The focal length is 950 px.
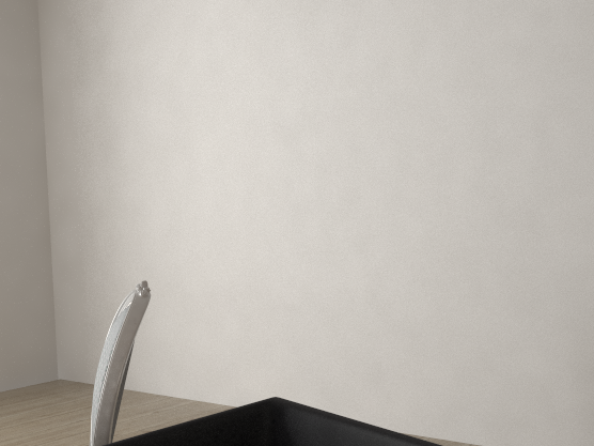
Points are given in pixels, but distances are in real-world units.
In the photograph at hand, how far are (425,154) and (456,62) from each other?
38 cm

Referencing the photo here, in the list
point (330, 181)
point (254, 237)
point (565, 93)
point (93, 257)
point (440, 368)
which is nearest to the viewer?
point (565, 93)

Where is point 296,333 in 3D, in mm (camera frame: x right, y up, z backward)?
(0, -486, -4206)

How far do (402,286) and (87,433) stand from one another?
1519mm

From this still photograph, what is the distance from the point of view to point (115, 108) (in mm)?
4984

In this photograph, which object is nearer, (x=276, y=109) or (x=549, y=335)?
(x=549, y=335)

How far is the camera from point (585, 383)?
3.27 metres

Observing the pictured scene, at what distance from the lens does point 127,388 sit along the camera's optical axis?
5.05 metres

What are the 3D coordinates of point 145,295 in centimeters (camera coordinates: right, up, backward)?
(-31, -15, -197)

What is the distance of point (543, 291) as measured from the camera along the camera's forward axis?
11.0 ft

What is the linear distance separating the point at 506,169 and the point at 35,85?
9.88 feet

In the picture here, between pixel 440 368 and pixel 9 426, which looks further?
pixel 9 426

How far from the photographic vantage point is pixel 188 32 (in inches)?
180

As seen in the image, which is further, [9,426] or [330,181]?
[9,426]

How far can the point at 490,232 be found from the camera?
3.50 metres

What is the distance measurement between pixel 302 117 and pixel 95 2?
5.22 feet

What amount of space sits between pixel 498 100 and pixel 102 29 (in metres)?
2.43

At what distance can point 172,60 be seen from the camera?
4661mm

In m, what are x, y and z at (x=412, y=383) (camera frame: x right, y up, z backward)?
(0.47, -0.64, -3.78)

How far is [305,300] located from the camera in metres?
4.16

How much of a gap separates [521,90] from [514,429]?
1.25 meters

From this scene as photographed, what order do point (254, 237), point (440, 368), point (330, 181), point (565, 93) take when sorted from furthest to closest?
point (254, 237) > point (330, 181) > point (440, 368) > point (565, 93)

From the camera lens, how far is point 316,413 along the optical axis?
179 cm
